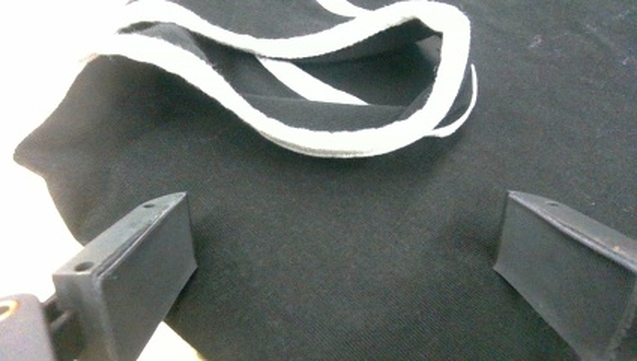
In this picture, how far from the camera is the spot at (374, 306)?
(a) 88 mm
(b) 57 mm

a

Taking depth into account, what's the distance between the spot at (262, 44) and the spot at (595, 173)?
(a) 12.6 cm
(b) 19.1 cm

a

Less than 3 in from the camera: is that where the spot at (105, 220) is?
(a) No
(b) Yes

a

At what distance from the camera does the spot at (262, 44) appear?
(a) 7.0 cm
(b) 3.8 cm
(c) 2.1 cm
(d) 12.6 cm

d

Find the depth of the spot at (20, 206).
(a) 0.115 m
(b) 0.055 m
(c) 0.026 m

a

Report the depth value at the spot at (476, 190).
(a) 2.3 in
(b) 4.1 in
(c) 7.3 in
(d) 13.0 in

b

